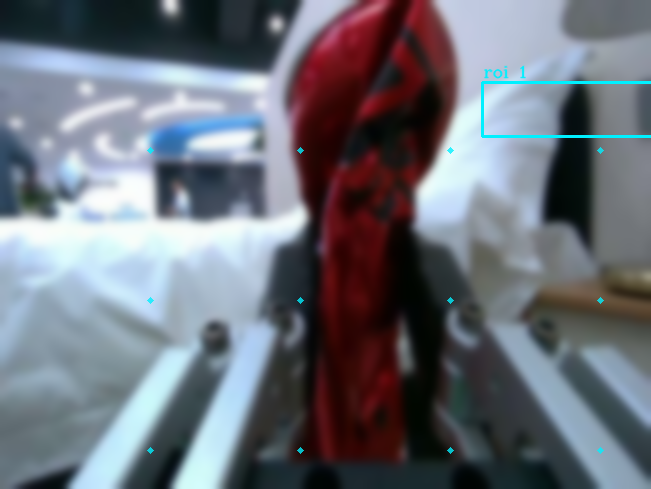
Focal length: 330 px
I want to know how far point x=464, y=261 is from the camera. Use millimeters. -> 469
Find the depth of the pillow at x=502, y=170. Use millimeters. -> 745
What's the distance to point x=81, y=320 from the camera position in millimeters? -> 375
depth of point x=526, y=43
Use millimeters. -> 932
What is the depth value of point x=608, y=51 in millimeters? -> 756
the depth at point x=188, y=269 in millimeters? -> 426
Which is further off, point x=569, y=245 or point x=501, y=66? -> point x=501, y=66
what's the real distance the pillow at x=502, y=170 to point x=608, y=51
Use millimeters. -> 327
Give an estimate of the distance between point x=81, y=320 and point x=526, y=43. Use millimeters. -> 1134
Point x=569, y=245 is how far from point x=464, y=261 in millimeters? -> 464
